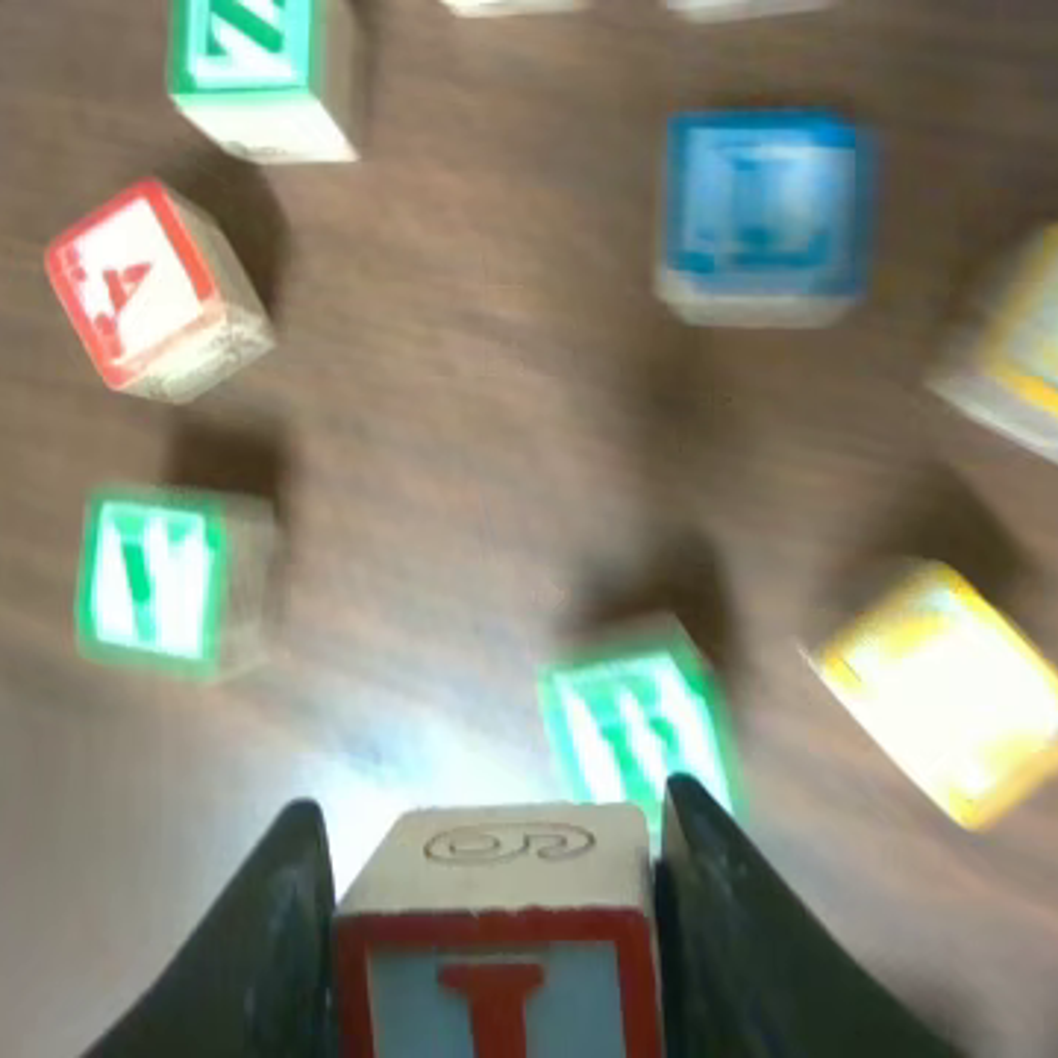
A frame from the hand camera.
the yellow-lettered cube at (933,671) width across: 1.2 inches
